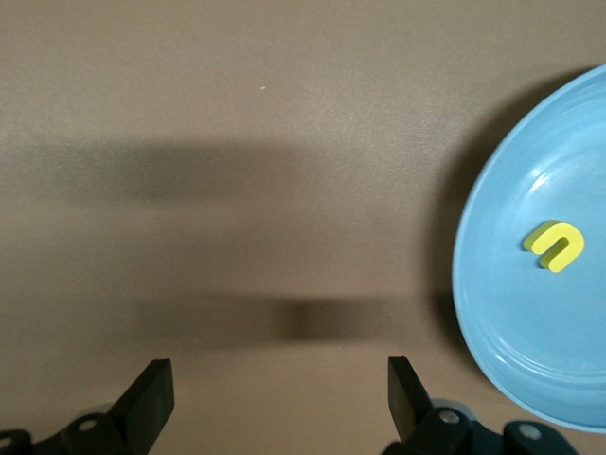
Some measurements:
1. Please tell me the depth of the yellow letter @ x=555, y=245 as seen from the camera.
Roughly 0.197 m.
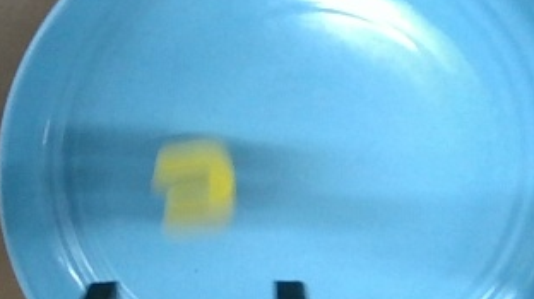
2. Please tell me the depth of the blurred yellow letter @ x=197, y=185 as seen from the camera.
Roughly 0.222 m.
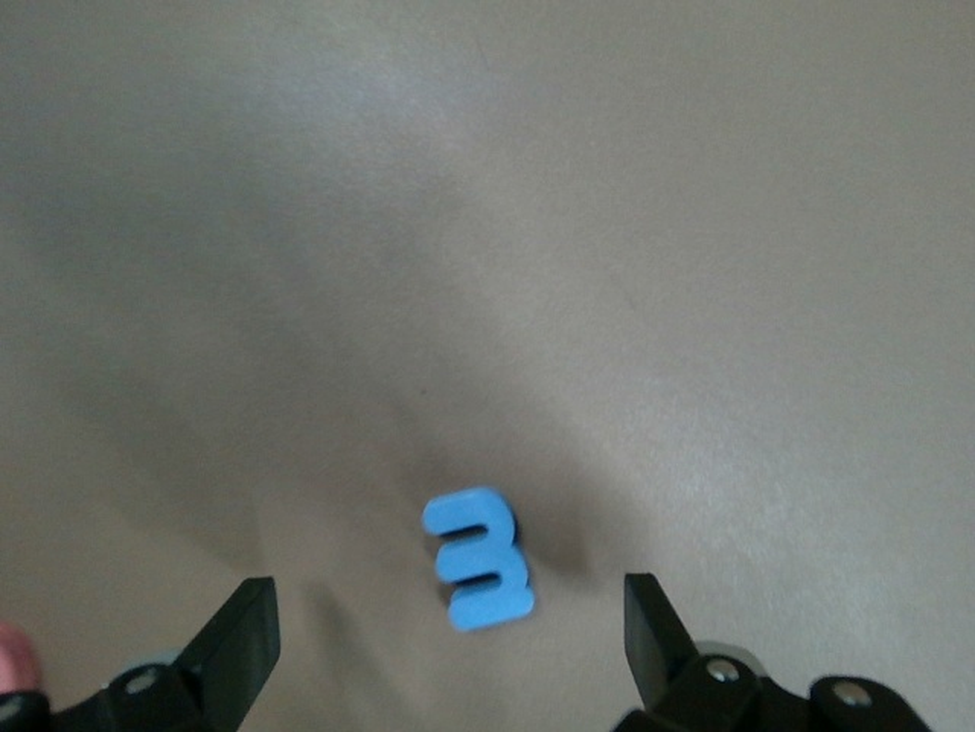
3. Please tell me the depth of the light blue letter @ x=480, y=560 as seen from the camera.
Roughly 0.163 m.
